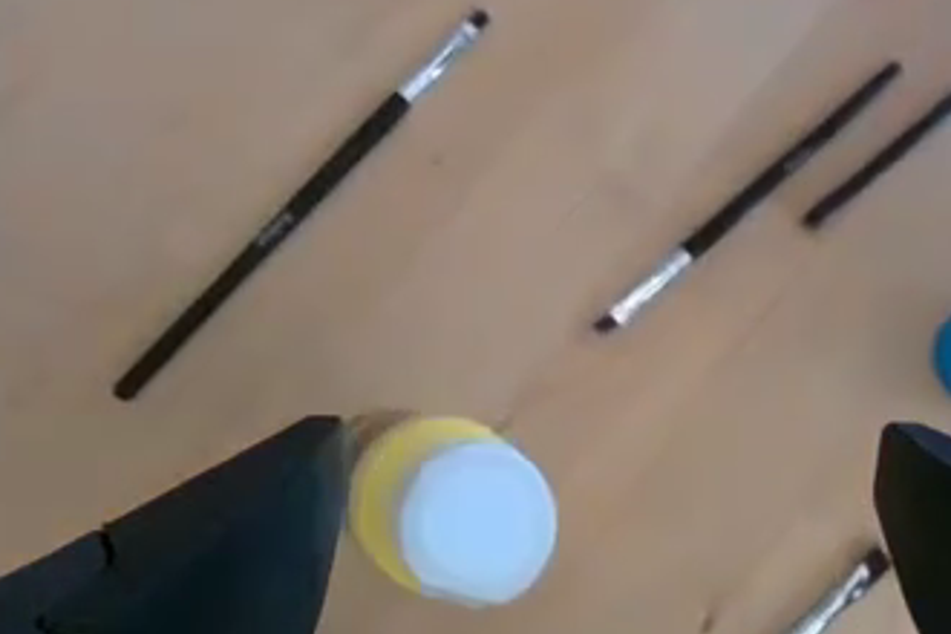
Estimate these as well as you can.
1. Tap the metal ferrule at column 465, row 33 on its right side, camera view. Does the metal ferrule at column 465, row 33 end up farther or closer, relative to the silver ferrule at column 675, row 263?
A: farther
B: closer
A
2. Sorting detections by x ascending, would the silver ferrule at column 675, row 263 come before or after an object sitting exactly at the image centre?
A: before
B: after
B
